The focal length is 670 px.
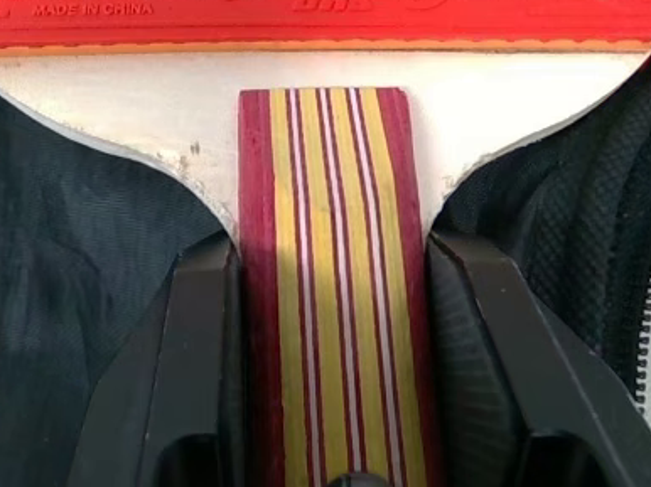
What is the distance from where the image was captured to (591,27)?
0.362 ft

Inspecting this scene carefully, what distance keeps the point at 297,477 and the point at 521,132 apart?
0.060m

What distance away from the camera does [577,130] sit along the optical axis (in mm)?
111

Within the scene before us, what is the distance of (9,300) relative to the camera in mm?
117

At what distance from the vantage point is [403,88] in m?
0.105

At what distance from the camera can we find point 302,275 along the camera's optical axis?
0.083m

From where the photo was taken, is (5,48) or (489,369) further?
(5,48)

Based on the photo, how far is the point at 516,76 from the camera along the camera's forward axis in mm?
108

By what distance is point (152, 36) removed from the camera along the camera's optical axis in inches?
4.03

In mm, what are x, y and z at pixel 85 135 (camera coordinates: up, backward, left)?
(16, -97, 36)

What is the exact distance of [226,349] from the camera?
67mm

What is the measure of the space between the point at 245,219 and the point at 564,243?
0.187 feet

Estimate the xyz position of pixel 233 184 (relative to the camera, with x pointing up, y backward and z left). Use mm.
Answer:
(8, -91, 13)

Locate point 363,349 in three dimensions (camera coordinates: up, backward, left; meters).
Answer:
(-0.013, -0.081, -0.004)

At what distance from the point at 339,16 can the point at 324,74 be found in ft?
0.035

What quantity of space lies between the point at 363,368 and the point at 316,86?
45 millimetres

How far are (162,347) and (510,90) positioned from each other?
70mm

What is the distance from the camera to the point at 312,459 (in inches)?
3.05

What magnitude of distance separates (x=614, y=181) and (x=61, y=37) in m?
0.094

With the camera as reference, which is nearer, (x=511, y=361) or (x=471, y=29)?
(x=511, y=361)
